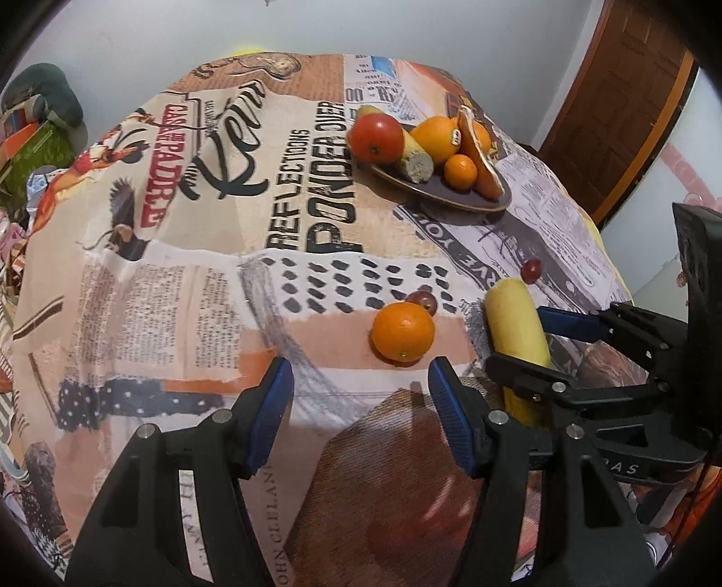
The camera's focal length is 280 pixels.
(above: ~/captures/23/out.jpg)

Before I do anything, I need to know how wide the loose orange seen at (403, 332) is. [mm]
roughly 34 mm

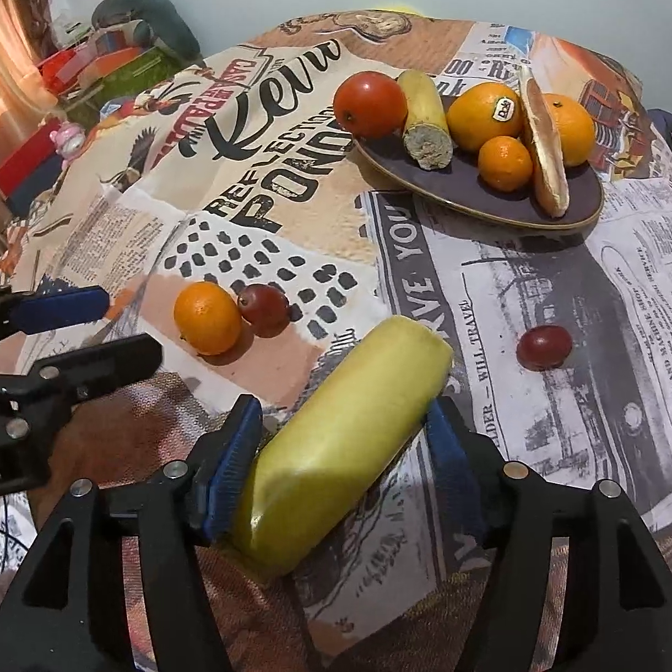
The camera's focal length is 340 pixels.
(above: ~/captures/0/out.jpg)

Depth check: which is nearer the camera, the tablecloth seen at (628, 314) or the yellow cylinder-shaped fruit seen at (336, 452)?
the yellow cylinder-shaped fruit

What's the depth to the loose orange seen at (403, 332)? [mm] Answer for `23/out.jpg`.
roughly 137 mm

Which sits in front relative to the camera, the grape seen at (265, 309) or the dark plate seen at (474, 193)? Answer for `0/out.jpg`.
the grape

